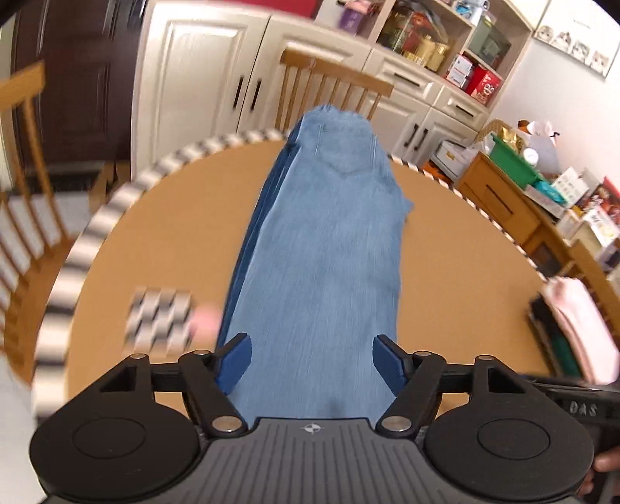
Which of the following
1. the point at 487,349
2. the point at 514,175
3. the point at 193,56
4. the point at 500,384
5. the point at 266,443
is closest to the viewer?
the point at 266,443

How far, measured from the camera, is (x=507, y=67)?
3.358 feet

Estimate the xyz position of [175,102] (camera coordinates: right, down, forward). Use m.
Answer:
(-0.471, -0.552, 0.779)

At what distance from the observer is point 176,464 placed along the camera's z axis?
0.043m

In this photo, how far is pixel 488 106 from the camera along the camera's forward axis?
1.189 m

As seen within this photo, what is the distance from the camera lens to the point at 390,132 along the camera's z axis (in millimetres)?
1167

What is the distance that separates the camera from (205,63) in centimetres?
71.8

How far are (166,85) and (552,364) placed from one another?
1283 mm

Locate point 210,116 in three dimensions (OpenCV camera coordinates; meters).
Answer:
(-0.364, -0.525, 0.869)

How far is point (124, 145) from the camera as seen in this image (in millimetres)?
1185

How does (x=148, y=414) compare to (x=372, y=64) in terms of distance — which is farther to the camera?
(x=372, y=64)

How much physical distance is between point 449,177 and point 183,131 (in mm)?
1245

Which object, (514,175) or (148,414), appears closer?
(148,414)

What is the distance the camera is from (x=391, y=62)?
90.7cm

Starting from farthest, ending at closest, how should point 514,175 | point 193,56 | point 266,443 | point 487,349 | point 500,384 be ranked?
1. point 514,175
2. point 193,56
3. point 487,349
4. point 500,384
5. point 266,443

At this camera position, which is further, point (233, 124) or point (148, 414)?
point (233, 124)

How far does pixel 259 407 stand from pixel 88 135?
5.316ft

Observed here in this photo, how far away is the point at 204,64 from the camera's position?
0.720 meters

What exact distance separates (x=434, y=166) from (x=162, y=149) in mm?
1297

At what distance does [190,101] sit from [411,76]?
87.5cm

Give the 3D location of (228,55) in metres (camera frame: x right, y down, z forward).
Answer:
(-0.281, -0.682, 0.724)

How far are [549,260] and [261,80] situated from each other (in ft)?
4.056

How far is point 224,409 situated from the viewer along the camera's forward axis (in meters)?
0.064
